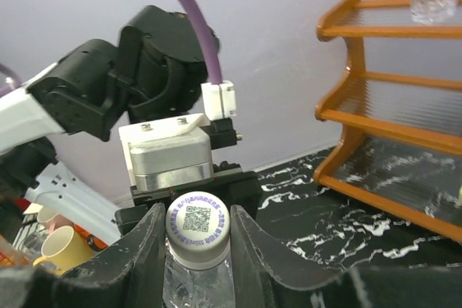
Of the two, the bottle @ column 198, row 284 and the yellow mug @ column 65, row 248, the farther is the yellow mug.
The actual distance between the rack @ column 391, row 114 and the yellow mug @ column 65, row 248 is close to 666 mm.
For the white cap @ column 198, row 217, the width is 21 mm.
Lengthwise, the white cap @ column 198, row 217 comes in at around 34 mm.
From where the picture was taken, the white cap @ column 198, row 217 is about 137 mm away.
